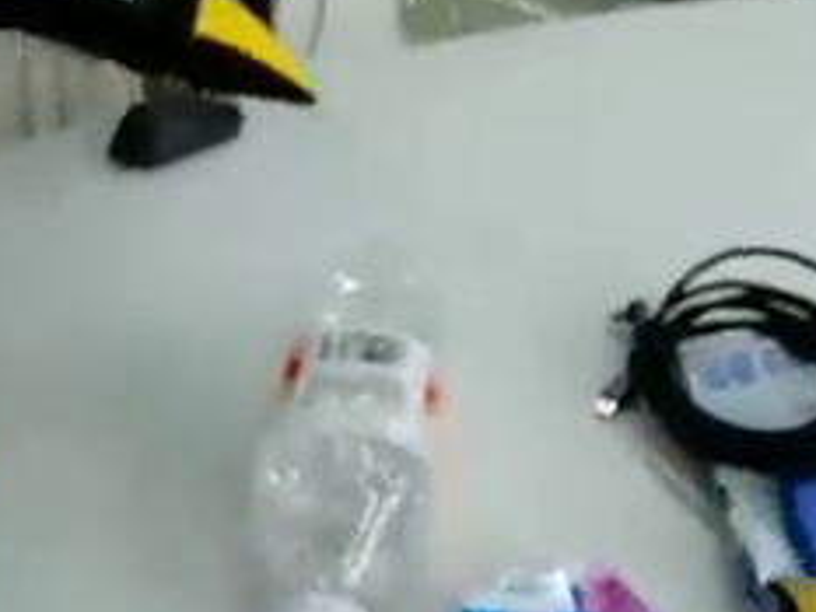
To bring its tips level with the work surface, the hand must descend 91 mm.
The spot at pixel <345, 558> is 33 mm above the work surface.
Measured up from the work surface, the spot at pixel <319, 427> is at 49 mm.
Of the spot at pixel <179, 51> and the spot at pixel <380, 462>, the spot at pixel <380, 462> is lower.
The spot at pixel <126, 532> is 0 mm above the work surface.
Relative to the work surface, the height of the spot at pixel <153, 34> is 152 mm.
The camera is 209 mm above the work surface.
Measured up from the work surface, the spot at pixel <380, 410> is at 49 mm.
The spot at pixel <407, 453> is 45 mm above the work surface.
